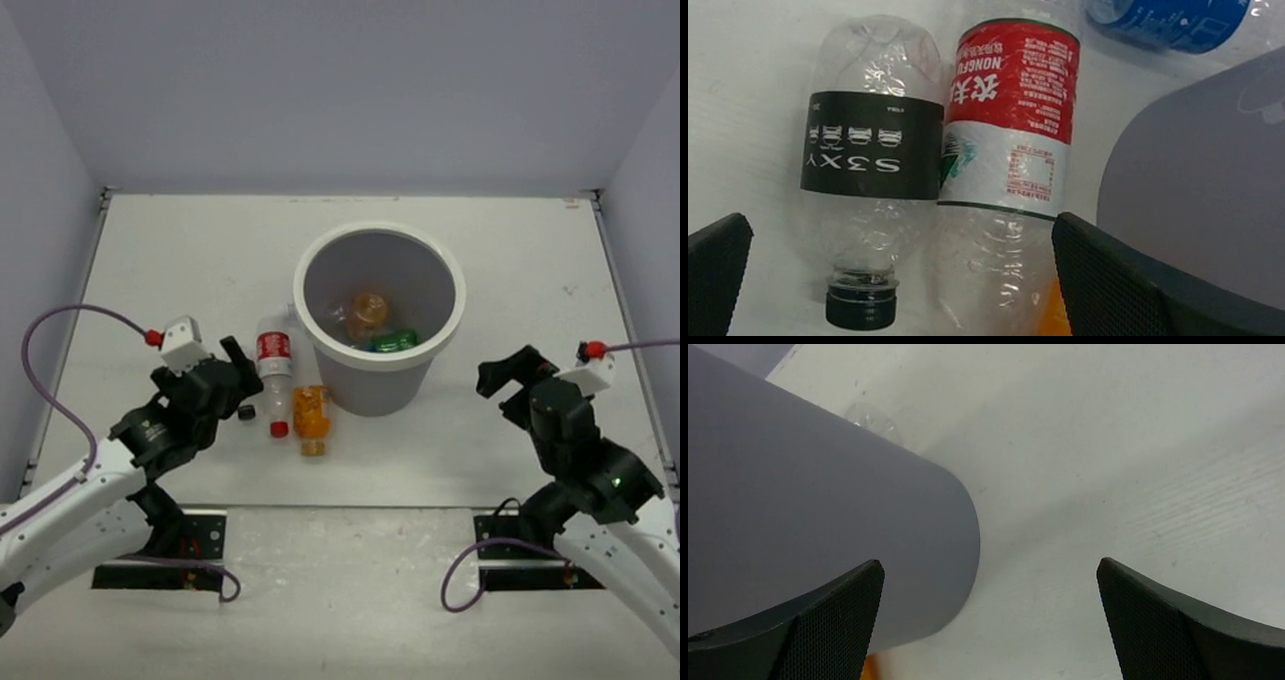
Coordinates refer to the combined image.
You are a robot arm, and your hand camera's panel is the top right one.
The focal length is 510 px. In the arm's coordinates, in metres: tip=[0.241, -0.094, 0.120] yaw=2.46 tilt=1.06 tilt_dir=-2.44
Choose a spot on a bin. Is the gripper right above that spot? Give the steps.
Bin: at (1228, 178)
Spot straight below the gripper: (845, 256)
Error right in the picture ≈ 0.163 m
Error up in the picture ≈ 0.036 m
Picture right, in the arm's axes = (cos(yaw), sin(yaw)) = (cos(2.46), sin(2.46)) = (-0.777, 0.630)
Picture up, in the arm's axes = (-sin(yaw), cos(yaw)) = (-0.630, -0.777)
Move = error right × picture right + error up × picture up = 0.163 × (-0.777, 0.630) + 0.036 × (-0.630, -0.777) = (-0.149, 0.075) m
New position = tip + move = (0.241, -0.094) + (-0.149, 0.075) = (0.092, -0.019) m
Distance to move = √((-0.149)² + 0.075²) = 0.167 m
Lined up (within 0.02 m)? 0.167 ≥ 0.02, so no
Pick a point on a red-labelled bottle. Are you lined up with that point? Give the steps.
Red-labelled bottle: at (1003, 178)
Spot straight below the gripper: (845, 256)
Error right in the picture ≈ 0.062 m
Error up in the picture ≈ 0.033 m
Picture right, in the arm's axes = (cos(yaw), sin(yaw)) = (cos(2.46), sin(2.46)) = (-0.777, 0.630)
Picture up, in the arm's axes = (-sin(yaw), cos(yaw)) = (-0.630, -0.777)
Move = error right × picture right + error up × picture up = 0.062 × (-0.777, 0.630) + 0.033 × (-0.630, -0.777) = (-0.069, 0.013) m
New position = tip + move = (0.241, -0.094) + (-0.069, 0.013) = (0.172, -0.081) m
Distance to move = √((-0.069)² + 0.013²) = 0.070 m
Lined up (within 0.02 m)? 0.070 ≥ 0.02, so no
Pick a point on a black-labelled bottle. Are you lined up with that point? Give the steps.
Black-labelled bottle: at (872, 165)
Spot straight below the gripper: (845, 256)
Error right in the picture ≈ 0.004 m
Error up in the picture ≈ 0.036 m
Picture right, in the arm's axes = (cos(yaw), sin(yaw)) = (cos(2.46), sin(2.46)) = (-0.777, 0.630)
Picture up, in the arm's axes = (-sin(yaw), cos(yaw)) = (-0.630, -0.777)
Move = error right × picture right + error up × picture up = 0.004 × (-0.777, 0.630) + 0.036 × (-0.630, -0.777) = (-0.026, -0.025) m
New position = tip + move = (0.241, -0.094) + (-0.026, -0.025) = (0.215, -0.119) m
Distance to move = √((-0.026)² + (-0.025)²) = 0.036 m
Lined up (within 0.02 m)? 0.036 ≥ 0.02, so no
